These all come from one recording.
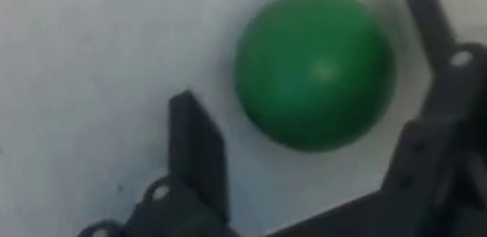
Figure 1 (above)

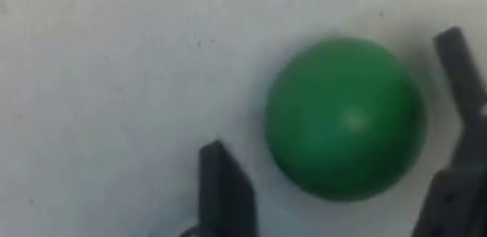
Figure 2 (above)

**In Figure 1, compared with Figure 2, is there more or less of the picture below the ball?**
more

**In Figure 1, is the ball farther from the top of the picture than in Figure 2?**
no

